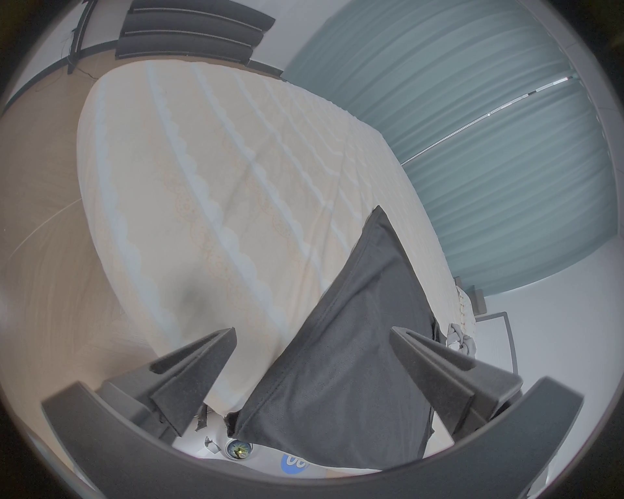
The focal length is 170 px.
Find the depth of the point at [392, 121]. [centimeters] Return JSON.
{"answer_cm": 114.3}

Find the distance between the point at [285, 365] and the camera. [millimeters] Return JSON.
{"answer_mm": 128}

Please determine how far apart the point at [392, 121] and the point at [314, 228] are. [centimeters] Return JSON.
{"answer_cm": 157.3}

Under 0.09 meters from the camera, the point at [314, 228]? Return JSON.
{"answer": false}

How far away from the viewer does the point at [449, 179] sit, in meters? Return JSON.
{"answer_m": 1.116}

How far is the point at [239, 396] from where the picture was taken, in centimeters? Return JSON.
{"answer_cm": 10.2}

